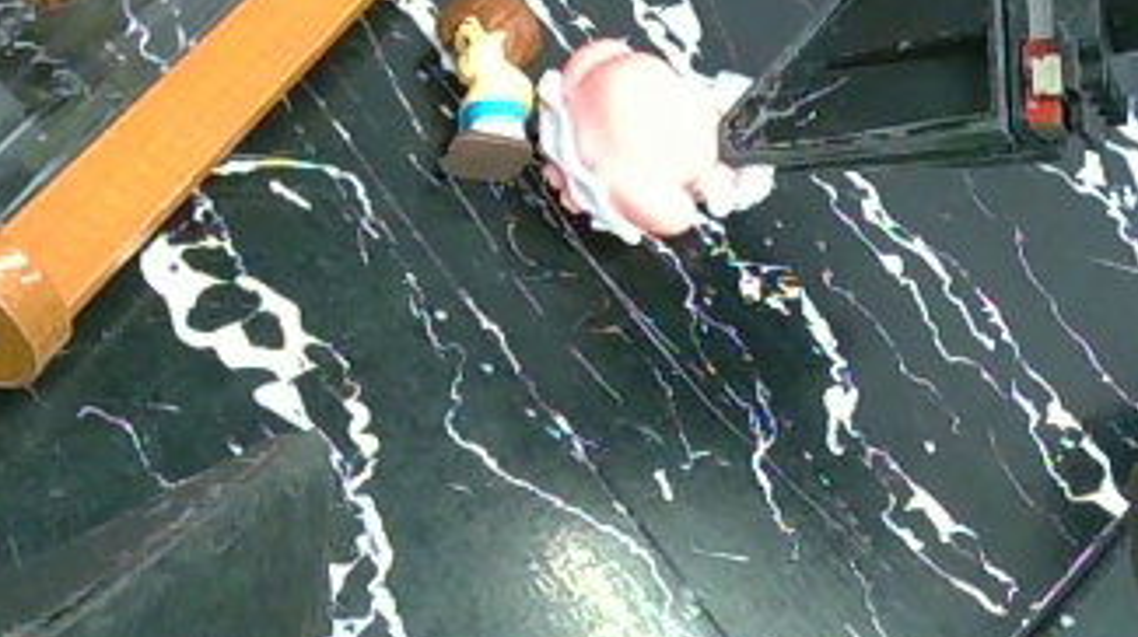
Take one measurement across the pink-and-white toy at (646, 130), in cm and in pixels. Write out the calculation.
Actual size ~ 5.2 cm
Opposite edges: (623, 42), (674, 235)
Size in the image = sqrt((674 - 623)**2 + (235 - 42)**2) = 200 px
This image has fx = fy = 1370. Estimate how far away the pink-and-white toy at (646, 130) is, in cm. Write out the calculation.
Distance from the camera = focal length * actual size / size in the image = 1370 * 5.2 / 200 = 35.6 cm
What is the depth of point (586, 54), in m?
0.358
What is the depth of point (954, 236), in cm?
43.3
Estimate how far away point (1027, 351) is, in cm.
42.4
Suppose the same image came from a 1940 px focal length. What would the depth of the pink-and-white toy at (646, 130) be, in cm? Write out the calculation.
Distance from the camera = focal length * actual size / size in the image = 1940 * 5.2 / 200 = 50.4 cm
